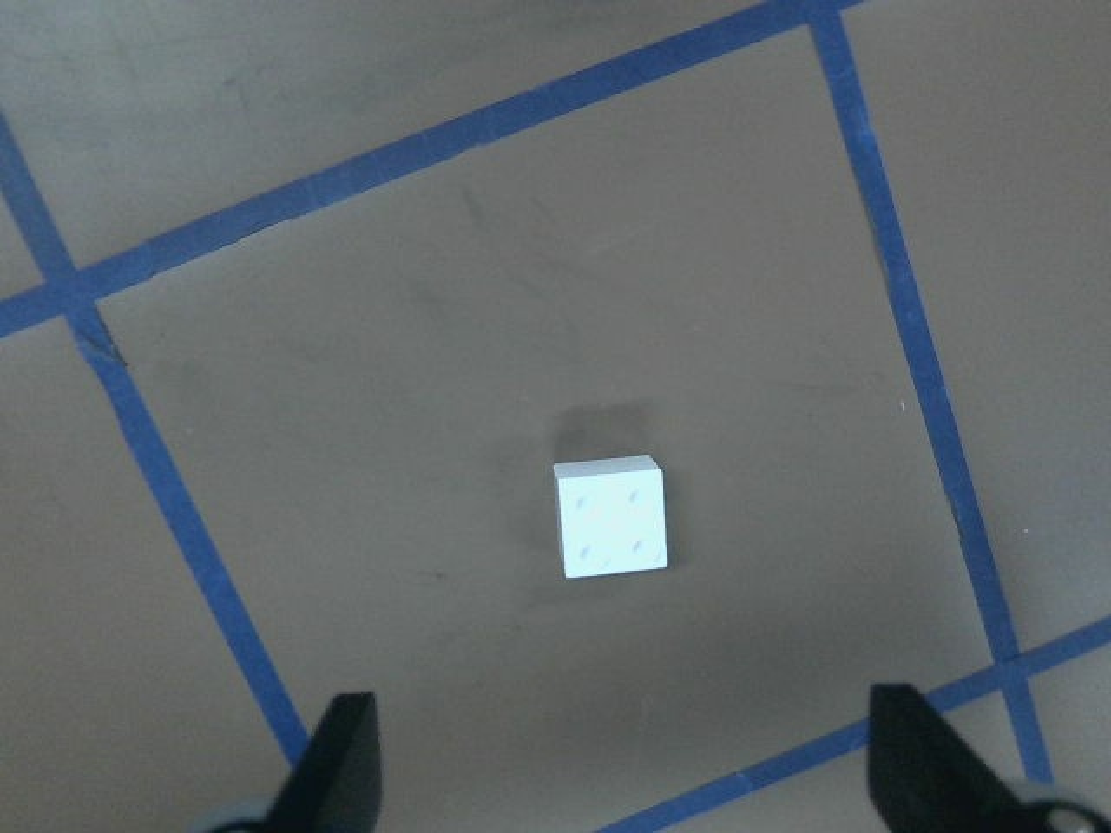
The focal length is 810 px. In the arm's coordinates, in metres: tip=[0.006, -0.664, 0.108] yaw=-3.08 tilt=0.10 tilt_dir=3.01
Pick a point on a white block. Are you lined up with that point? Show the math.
White block: pixel (611, 498)
Spot straight below the gripper: (570, 571)
Error right in the image ≈ 0.012 m
Error up in the image ≈ 0.022 m
Image right, in the arm's axes = (cos(yaw), sin(yaw)) = (cos(-3.08), sin(-3.08)) = (-0.998, -0.062)
Image up, in the arm's axes = (-sin(yaw), cos(yaw)) = (0.062, -0.998)
Move = error right × image right + error up × image up = 0.012 × (-0.998, -0.062) + 0.022 × (0.062, -0.998) = (-0.011, -0.023) m
New position = tip + move = (0.006, -0.664) + (-0.011, -0.023) = (-0.005, -0.687) m
Length of the move = √((-0.011)² + (-0.023)²) = 0.025 m
Lined up (within 0.02 m)? 0.025 ≥ 0.02, so no
